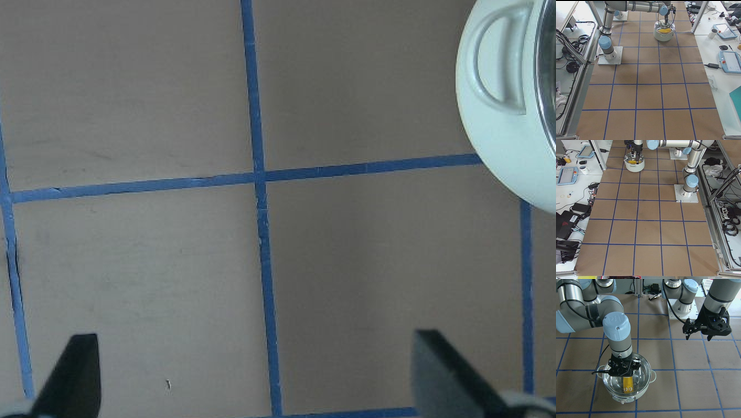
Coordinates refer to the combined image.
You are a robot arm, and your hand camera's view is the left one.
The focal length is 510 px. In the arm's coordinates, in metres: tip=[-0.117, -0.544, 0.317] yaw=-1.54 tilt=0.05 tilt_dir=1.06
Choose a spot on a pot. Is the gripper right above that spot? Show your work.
Pot: at (507, 113)
Going straight down, the gripper lands at: (239, 194)
Offset right in the image ≈ 0.179 m
Offset up in the image ≈ 0.073 m
Image right, in the arm's axes = (cos(yaw), sin(yaw)) = (cos(-1.54), sin(-1.54)) = (0.031, -1.000)
Image up, in the arm's axes = (-sin(yaw), cos(yaw)) = (1.000, 0.031)
Move = offset right × image right + offset up × image up = 0.179 × (0.031, -1.000) + 0.073 × (1.000, 0.031) = (0.079, -0.177) m
New position = tip + move = (-0.117, -0.544) + (0.079, -0.177) = (-0.038, -0.721) m
Length of the move = √(0.079² + (-0.177)²) = 0.194 m
Lined up (within 0.02 m)? 0.194 ≥ 0.02, so no
